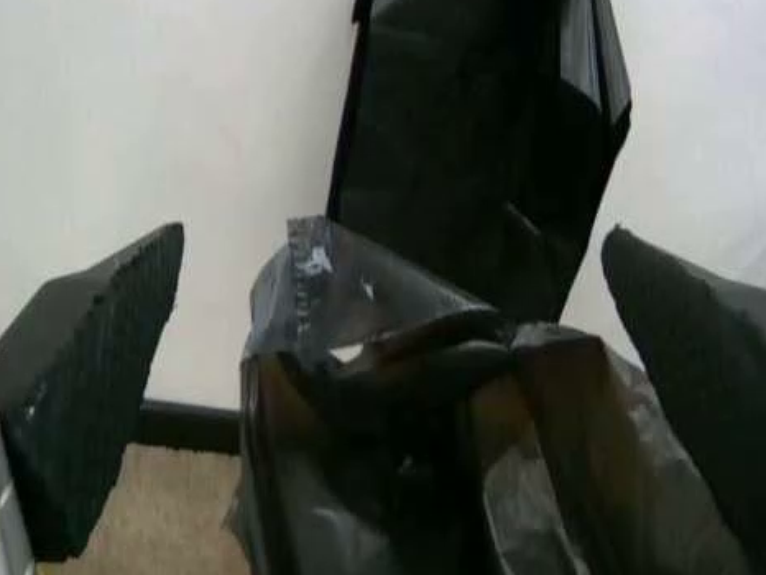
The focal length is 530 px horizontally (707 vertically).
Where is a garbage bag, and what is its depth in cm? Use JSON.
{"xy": [487, 109], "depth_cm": 53.2}
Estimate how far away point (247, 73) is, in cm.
50.8
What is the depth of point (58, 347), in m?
0.078
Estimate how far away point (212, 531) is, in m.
0.595
